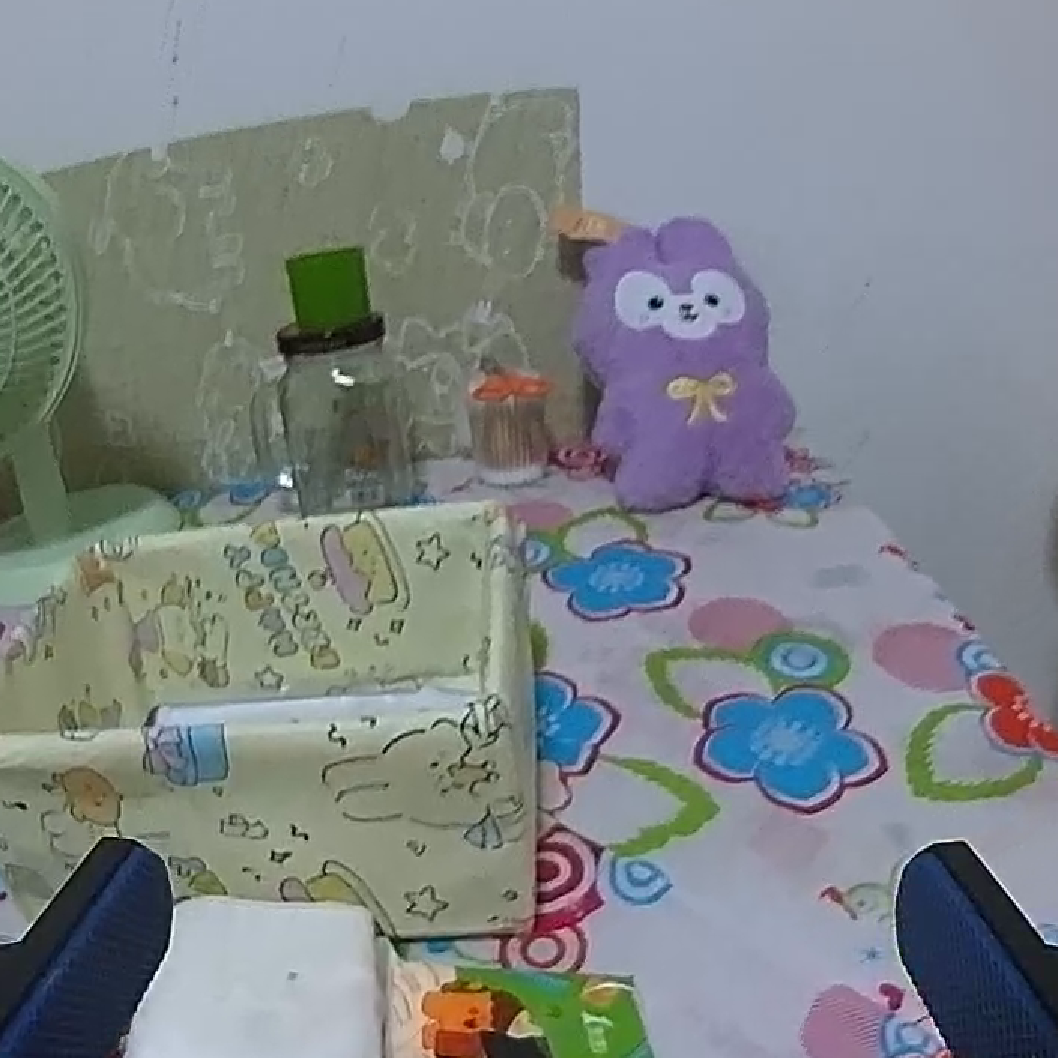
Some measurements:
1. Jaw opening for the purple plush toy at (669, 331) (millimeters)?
About 118 millimeters, judging by the image.
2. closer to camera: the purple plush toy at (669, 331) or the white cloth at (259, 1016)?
Closer: the white cloth
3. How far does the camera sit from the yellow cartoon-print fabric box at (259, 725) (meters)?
Roughly 0.255 meters.
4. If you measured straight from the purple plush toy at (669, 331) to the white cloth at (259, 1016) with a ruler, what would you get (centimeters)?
My estimate is 49.6 centimeters.
